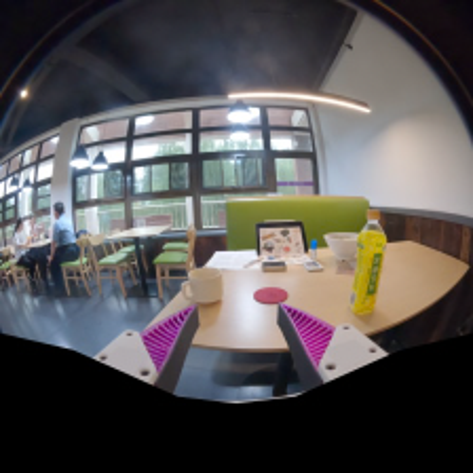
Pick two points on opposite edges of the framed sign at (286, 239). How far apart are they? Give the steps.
Physical size: about 25.2 cm
Edge pixels: (256, 239), (305, 239)
Size in the image = 305 - 256 = 49 px
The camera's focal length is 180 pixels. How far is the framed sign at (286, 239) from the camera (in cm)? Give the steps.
Depth = focal length * physical size / size in the image = 180 * 25.2 / 49 = 92.6 cm
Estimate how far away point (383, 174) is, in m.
1.356
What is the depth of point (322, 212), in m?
1.459
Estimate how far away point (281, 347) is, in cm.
26.8
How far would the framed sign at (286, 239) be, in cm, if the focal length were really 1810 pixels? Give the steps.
Depth = focal length * physical size / size in the image = 1810 * 25.2 / 49 = 930.9 cm
